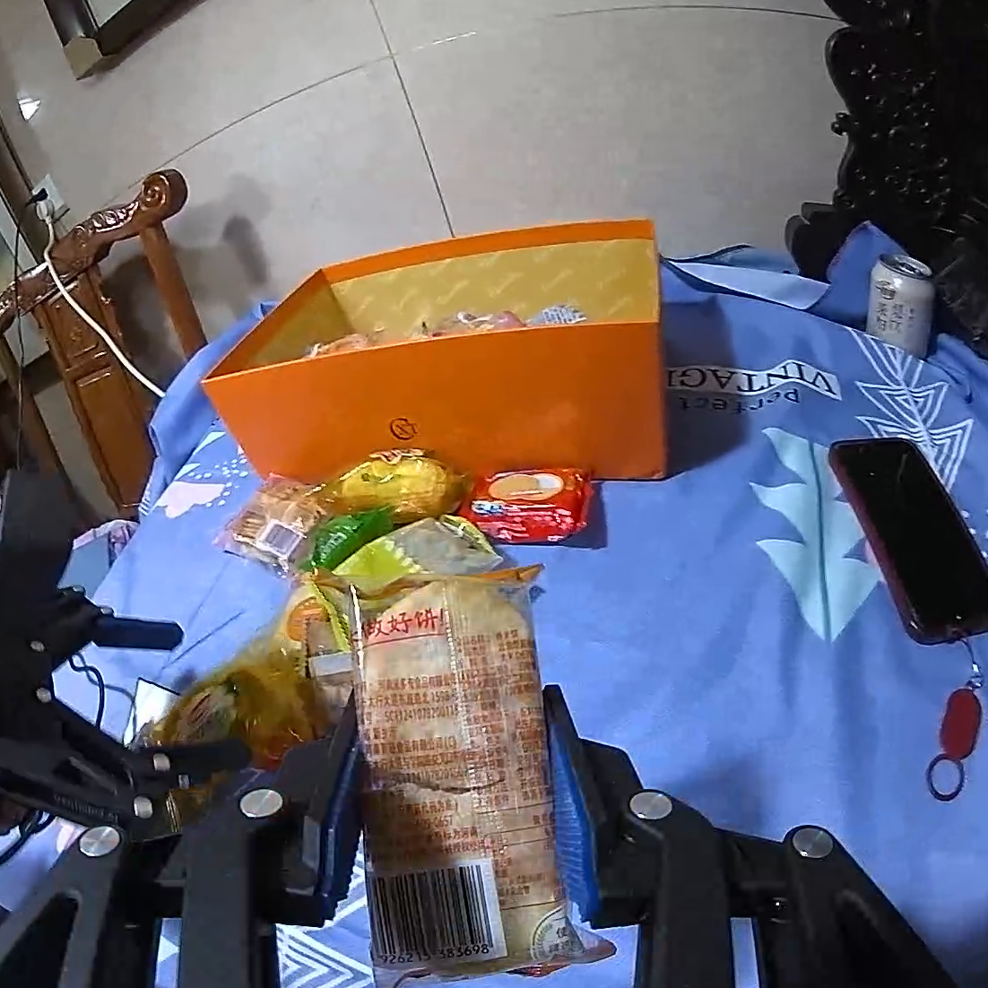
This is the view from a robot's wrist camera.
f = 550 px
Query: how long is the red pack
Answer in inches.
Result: 3.0in
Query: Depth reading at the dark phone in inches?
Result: 9.3in
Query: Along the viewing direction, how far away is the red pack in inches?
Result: 12.6in
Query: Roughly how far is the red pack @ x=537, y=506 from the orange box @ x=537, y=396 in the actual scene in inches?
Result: 2.6in
